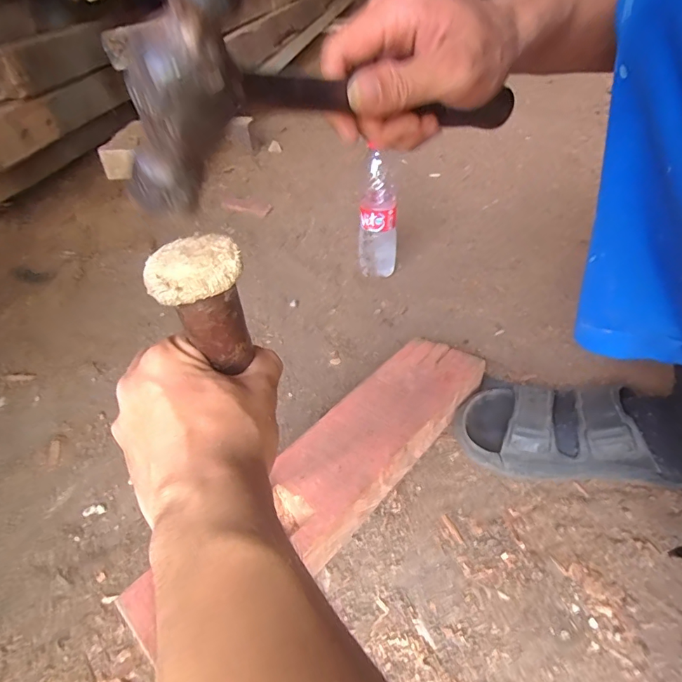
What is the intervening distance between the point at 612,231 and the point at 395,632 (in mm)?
360

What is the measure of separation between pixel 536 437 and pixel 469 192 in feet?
2.367

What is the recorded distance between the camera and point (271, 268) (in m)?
0.821

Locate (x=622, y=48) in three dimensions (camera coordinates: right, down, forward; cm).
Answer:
(16.8, -17.4, 26.5)

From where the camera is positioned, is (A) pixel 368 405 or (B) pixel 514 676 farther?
(A) pixel 368 405

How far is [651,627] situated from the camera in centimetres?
35.7

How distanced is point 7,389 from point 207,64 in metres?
0.623

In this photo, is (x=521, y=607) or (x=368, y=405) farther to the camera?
(x=368, y=405)

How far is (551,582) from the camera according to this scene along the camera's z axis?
38.9cm

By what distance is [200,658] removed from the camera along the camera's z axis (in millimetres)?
106

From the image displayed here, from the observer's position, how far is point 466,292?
28.99 inches

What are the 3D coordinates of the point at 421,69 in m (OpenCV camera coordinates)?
(0.042, -0.141, 0.231)

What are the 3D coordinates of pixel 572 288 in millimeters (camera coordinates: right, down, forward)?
(374, -85, 721)

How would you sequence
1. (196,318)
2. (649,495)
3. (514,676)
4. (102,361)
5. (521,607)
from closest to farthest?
(196,318) → (514,676) → (521,607) → (649,495) → (102,361)

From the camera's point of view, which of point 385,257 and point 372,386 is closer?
point 372,386

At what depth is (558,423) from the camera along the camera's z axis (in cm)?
44.8

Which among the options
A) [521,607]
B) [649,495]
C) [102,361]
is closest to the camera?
[521,607]

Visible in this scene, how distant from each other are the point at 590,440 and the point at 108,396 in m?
0.559

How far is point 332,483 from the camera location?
41.4 centimetres

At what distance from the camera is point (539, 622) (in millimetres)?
366

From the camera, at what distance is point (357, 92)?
0.218 m

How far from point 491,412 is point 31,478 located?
20.62 inches

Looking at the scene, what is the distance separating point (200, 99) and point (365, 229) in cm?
58.3
